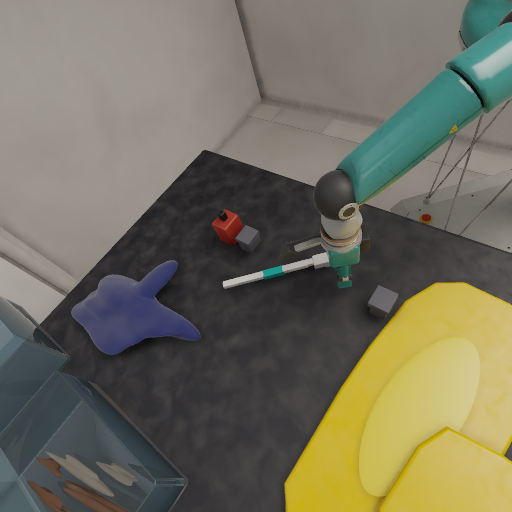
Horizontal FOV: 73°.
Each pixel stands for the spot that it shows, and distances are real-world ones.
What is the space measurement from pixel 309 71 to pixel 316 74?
0.048 metres

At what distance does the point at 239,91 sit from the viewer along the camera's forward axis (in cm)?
222.3

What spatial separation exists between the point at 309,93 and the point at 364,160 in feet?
6.378

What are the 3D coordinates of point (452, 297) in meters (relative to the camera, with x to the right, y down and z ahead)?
(0.364, 0.077, 0.637)

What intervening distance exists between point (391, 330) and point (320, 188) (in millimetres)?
321

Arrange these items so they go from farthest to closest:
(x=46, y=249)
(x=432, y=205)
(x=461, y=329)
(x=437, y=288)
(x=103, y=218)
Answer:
(x=103, y=218)
(x=46, y=249)
(x=432, y=205)
(x=437, y=288)
(x=461, y=329)

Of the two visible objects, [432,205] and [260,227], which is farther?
[432,205]

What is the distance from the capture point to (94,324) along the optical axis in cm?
79.9

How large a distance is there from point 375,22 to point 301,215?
131.4 cm

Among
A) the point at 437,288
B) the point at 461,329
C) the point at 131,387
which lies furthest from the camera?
the point at 131,387

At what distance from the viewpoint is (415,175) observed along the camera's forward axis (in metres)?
1.749

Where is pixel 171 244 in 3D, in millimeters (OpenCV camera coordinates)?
(-222, -30, 904)

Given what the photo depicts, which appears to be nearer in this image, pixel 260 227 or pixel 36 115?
pixel 260 227

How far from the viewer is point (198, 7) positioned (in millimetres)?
1760

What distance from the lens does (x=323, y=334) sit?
2.219 feet

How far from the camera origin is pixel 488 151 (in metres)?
1.713

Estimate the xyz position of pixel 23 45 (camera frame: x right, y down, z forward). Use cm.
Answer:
(-85.5, -77.4, 126.5)

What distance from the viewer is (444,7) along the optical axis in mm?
1394

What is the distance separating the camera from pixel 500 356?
56.8 cm

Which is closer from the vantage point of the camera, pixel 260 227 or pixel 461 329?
pixel 461 329

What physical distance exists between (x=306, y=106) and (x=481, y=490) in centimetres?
221.1

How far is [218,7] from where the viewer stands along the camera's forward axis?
1853 mm

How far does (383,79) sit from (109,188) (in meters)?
1.529
